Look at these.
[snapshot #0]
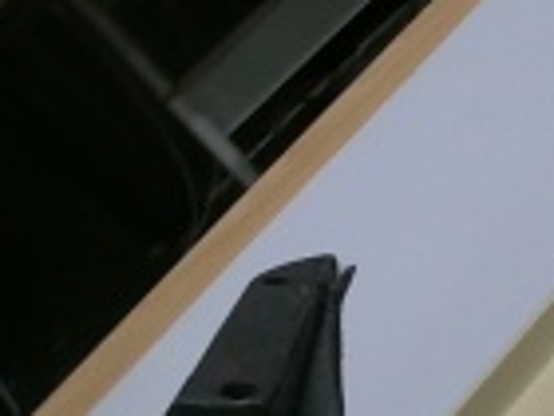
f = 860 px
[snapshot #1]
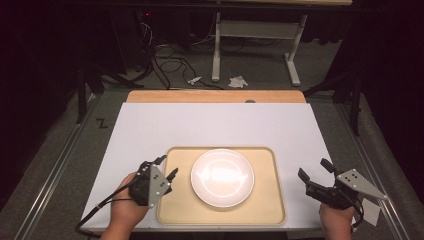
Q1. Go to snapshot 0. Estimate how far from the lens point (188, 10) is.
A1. 1.79 m.

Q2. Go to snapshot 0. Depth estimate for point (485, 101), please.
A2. 0.42 m.

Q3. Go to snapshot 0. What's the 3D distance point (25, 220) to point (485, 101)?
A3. 1.44 m.

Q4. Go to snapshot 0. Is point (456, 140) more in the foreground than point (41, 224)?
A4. Yes.

